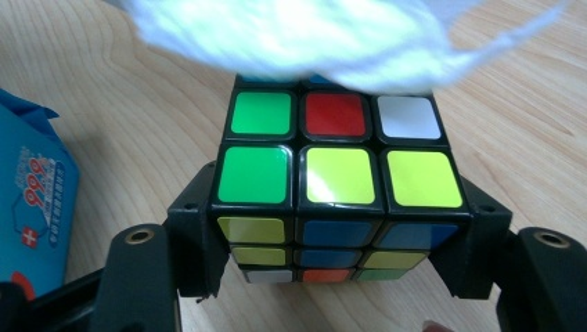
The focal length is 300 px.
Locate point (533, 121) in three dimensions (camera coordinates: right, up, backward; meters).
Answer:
(0.142, 0.026, -0.177)

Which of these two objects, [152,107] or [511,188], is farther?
[152,107]

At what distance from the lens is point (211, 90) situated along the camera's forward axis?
7.31 inches

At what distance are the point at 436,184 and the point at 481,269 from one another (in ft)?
0.076

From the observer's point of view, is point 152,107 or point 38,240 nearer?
point 38,240

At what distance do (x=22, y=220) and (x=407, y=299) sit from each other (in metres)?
0.143

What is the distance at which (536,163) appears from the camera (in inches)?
6.26

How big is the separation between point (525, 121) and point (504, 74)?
0.140 ft

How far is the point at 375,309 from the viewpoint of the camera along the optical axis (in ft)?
0.386

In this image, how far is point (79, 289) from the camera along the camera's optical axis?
6.4 centimetres

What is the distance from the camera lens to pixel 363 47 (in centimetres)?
6.8

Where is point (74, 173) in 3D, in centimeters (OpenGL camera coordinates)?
(-10.3, -0.4, -14.1)

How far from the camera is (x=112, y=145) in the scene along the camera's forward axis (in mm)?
160

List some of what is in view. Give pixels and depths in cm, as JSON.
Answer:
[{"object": "scrambled colour cube", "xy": [335, 187], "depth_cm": 6.0}]

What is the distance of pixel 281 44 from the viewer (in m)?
0.066

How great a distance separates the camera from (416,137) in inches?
2.67

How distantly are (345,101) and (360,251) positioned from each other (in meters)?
0.037

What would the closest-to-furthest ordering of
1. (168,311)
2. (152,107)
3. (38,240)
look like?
(168,311), (38,240), (152,107)
